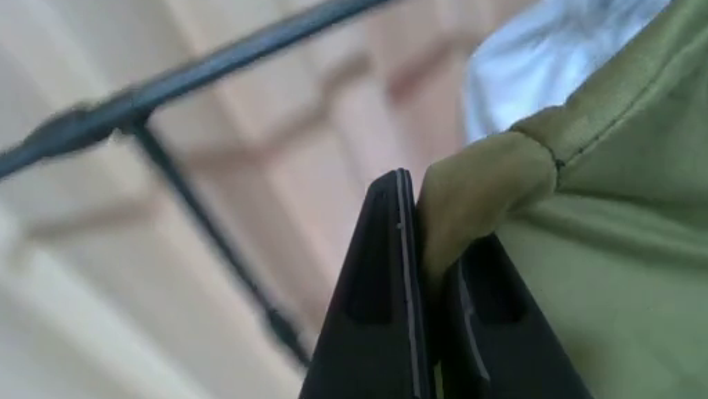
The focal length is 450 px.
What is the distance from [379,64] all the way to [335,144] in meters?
0.12

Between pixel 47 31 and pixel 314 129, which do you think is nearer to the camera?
pixel 47 31

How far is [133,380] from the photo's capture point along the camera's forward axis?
73.7 cm

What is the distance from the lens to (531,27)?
579mm

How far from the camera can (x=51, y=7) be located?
47.5cm

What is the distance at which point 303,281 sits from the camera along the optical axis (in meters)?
0.73

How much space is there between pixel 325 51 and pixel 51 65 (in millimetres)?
295

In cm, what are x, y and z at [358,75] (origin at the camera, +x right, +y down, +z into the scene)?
(0.7, -16.1, 59.1)

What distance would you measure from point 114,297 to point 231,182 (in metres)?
0.24

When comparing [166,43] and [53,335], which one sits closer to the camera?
[166,43]

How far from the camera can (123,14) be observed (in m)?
0.49

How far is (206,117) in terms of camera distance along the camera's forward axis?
56.0 cm

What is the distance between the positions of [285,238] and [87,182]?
10.21 inches

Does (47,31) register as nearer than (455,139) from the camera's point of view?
Yes

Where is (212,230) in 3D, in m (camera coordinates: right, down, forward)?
(-0.131, 0.029, 0.428)

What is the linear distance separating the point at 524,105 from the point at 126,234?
1.776ft

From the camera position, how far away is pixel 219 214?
635 millimetres

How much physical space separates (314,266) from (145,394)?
0.36 m

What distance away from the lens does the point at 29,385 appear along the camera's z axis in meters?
0.69

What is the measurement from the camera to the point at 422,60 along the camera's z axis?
0.60 metres

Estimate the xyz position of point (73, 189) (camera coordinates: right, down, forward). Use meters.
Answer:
(-0.337, -0.012, 0.565)
